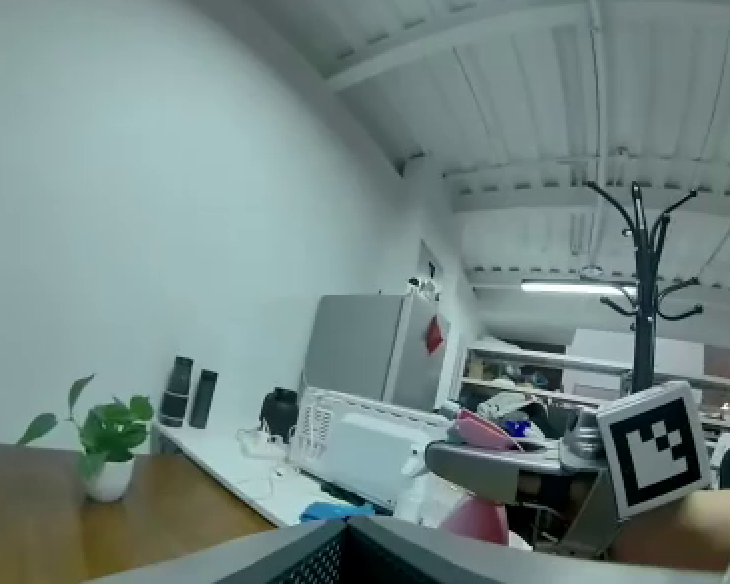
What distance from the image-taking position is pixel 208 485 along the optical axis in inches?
21.05

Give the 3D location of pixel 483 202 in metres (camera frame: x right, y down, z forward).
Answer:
(1.009, -0.786, 2.563)

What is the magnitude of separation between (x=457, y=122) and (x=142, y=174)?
1.923m

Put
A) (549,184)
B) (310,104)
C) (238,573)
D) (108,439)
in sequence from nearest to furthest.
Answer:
(238,573) → (108,439) → (310,104) → (549,184)

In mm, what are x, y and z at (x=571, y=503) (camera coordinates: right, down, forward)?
(137, 125, 143)

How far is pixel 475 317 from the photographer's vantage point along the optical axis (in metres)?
4.333

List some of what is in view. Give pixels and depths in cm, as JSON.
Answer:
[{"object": "bottle", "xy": [483, 519], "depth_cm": 18.2}]

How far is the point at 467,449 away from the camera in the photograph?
7.88 inches

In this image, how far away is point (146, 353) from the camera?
84.2 cm

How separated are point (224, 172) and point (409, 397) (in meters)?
1.233

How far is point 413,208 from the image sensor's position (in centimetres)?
219.0

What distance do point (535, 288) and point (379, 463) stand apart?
9.649 ft

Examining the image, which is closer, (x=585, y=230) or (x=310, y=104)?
(x=310, y=104)

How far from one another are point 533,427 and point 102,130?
4.719 ft

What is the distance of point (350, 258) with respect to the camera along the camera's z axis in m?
1.800

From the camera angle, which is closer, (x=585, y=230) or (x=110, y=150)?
(x=110, y=150)

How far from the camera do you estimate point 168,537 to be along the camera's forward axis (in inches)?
12.06

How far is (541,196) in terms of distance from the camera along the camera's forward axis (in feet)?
7.660
